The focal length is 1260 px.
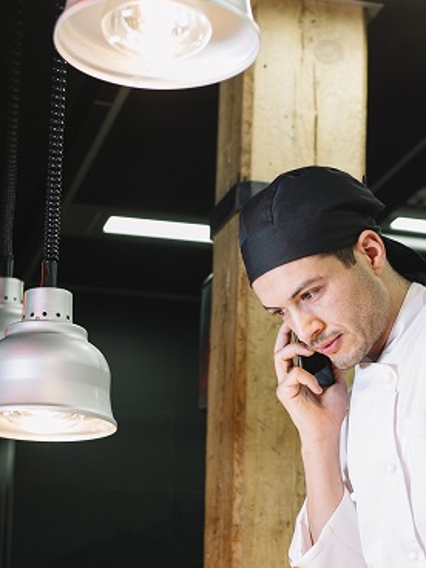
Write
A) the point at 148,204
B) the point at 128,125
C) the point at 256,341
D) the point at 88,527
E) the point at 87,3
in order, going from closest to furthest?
1. the point at 87,3
2. the point at 256,341
3. the point at 128,125
4. the point at 148,204
5. the point at 88,527

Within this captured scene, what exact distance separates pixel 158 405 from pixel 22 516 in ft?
2.86

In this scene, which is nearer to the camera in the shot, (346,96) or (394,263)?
(394,263)

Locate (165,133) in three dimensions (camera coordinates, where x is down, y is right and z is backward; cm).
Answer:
(-47, -15, -408)

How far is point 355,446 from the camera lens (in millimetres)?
1825

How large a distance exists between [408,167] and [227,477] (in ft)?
5.90

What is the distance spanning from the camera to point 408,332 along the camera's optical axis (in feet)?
5.90

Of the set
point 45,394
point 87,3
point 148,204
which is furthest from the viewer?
point 148,204

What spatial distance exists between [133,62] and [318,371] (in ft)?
1.82

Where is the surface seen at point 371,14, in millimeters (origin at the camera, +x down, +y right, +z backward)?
(-664, 394, -3192)

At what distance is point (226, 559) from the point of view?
2.68m

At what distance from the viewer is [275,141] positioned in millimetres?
2894

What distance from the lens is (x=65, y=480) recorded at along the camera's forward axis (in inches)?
235

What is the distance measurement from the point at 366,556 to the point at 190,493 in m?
4.40

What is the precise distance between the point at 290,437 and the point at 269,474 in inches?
3.8

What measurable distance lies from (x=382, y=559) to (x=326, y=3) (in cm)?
176

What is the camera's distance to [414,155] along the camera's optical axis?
4.09 meters

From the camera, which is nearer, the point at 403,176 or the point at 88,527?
the point at 403,176

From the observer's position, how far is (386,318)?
1.86 meters

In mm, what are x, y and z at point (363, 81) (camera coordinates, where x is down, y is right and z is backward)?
(-482, 360, -3056)

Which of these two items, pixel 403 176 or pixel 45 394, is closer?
pixel 45 394

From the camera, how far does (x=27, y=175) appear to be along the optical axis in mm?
4816

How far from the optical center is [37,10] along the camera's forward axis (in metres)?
3.74
